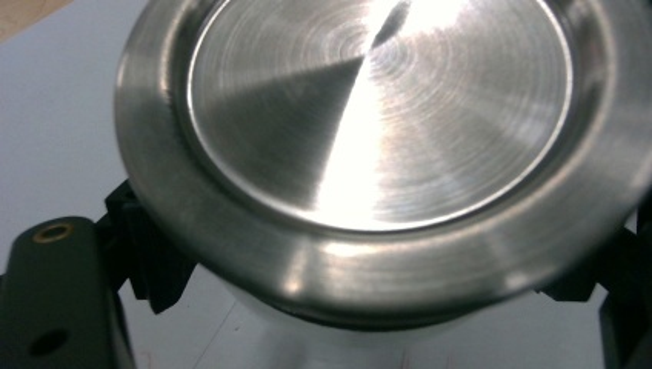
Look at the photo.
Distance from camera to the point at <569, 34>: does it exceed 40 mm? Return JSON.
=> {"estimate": true}
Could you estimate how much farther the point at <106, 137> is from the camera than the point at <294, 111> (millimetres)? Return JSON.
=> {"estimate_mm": 166}
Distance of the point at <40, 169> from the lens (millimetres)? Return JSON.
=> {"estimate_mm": 222}
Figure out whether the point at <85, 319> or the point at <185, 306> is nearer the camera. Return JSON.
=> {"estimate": "point at <85, 319>"}
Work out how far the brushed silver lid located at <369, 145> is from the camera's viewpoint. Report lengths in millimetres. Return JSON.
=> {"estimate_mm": 69}
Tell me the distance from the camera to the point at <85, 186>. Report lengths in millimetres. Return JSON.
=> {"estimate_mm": 217}
